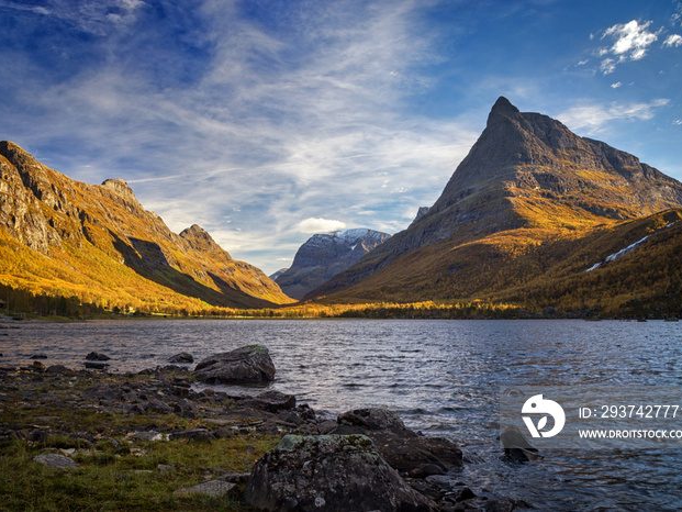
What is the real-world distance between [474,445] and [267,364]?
23.9 metres

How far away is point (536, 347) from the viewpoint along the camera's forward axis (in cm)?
6205

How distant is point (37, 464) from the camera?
9.66 m

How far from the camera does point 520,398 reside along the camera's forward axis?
27436 millimetres

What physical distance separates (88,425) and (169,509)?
9.91 metres

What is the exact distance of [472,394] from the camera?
92.9 feet

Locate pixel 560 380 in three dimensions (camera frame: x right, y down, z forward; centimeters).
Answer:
(1754, 1006, 3220)

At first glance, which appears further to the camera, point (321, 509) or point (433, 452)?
point (433, 452)

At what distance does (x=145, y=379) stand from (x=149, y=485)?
82.9ft

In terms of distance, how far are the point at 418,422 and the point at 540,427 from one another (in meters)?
6.07

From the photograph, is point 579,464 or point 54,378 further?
point 54,378

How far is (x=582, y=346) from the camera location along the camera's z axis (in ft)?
201

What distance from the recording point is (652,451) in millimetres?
16528

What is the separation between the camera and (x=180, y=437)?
1490 centimetres

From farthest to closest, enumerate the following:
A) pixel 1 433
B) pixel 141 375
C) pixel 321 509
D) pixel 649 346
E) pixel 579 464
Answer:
pixel 649 346
pixel 141 375
pixel 579 464
pixel 1 433
pixel 321 509

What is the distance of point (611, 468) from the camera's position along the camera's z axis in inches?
581

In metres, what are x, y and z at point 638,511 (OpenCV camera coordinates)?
(8.41, 7.26, 11.47)

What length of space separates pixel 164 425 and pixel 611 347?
6283 centimetres

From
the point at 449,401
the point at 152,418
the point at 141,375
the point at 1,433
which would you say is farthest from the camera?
the point at 141,375

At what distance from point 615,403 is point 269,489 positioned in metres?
23.6

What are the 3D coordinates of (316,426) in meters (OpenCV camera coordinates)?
(-1.20, 8.29, 18.93)

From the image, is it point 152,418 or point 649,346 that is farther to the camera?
point 649,346

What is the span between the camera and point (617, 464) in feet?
49.8
